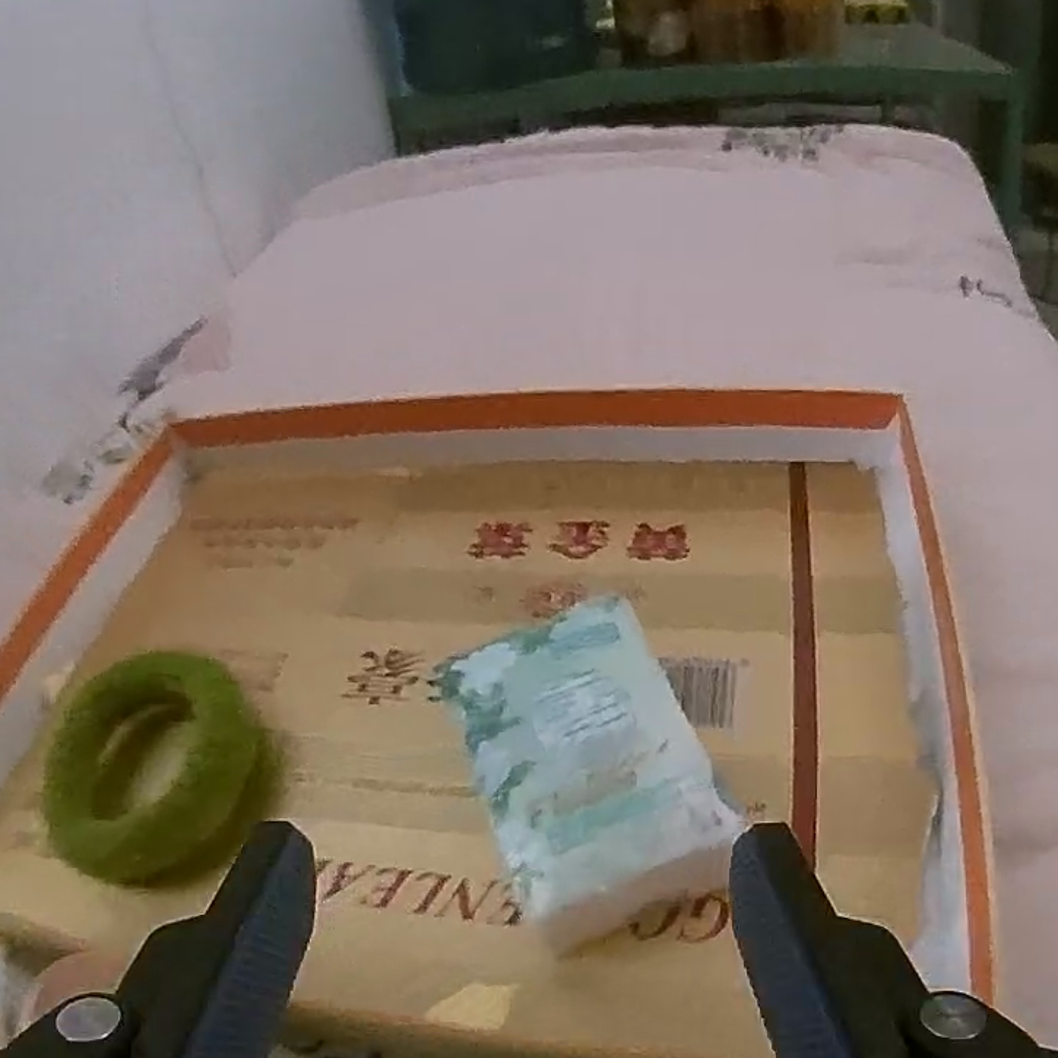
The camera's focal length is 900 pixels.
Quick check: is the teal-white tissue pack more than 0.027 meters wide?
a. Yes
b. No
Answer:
a.
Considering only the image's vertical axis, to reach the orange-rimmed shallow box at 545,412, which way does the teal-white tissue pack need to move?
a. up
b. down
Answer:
a.
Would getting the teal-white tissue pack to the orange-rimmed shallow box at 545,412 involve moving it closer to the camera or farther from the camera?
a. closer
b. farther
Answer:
b.
